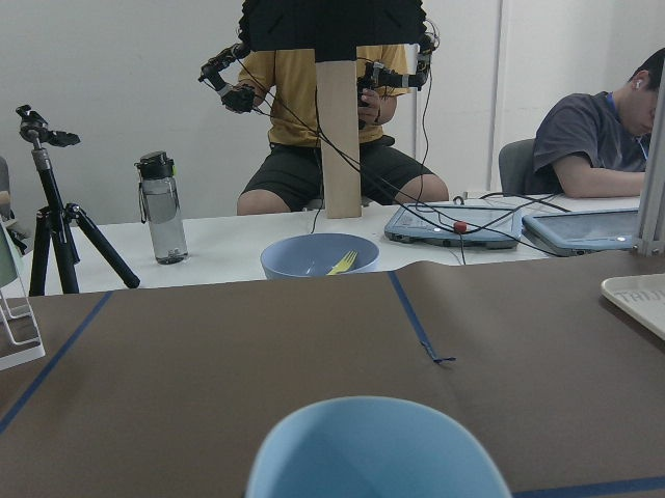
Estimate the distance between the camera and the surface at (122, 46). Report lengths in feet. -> 7.3
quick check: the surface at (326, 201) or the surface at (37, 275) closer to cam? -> surface at (37, 275)
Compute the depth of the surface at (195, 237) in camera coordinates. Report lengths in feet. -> 3.9
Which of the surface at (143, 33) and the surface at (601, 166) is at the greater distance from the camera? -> surface at (143, 33)
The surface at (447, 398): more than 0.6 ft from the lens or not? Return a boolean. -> True
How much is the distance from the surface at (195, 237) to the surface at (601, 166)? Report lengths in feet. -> 3.8
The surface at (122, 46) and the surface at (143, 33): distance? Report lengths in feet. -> 0.4
